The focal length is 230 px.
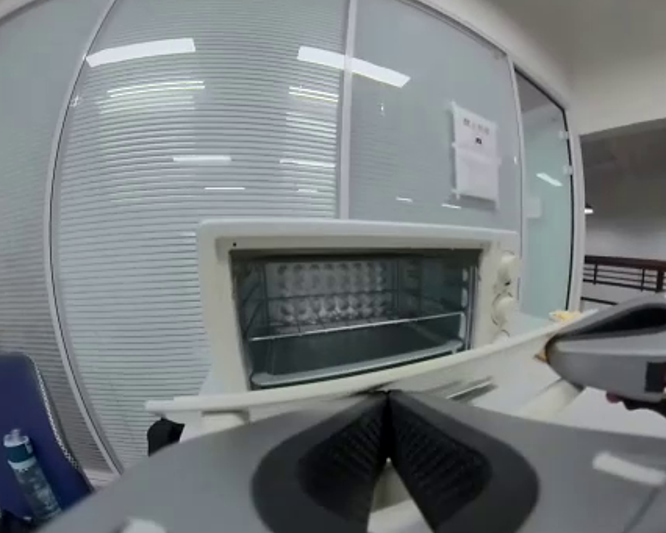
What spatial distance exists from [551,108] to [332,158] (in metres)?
1.948

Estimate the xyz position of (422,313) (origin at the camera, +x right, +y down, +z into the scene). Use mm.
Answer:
(176, 93, 434)

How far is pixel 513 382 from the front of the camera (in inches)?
12.33

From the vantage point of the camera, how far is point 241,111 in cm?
72.1

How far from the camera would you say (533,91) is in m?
1.120

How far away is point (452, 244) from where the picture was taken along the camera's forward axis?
0.268 meters

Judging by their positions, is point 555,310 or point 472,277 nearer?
point 472,277

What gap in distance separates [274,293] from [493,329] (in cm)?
39.2

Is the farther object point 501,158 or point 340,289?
point 501,158

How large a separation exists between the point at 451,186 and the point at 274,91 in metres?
0.805

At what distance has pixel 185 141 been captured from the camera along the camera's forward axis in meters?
0.686

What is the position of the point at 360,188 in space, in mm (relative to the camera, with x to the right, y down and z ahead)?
(95, -289, 843)

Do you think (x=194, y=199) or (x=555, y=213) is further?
(x=555, y=213)

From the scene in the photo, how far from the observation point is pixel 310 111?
0.775m

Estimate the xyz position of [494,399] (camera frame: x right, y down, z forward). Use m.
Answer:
(0.246, 0.210, 0.280)

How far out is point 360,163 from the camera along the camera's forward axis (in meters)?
0.836

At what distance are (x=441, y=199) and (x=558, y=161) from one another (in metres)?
1.384

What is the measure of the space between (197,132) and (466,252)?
2.830ft

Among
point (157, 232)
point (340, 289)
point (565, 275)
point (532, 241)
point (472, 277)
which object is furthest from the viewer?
point (565, 275)

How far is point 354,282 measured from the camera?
0.492 meters

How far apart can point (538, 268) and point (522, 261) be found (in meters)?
0.322

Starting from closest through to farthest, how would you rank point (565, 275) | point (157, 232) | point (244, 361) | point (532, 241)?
point (244, 361) < point (157, 232) < point (532, 241) < point (565, 275)

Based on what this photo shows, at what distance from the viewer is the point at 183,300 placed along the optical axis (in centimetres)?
72.7
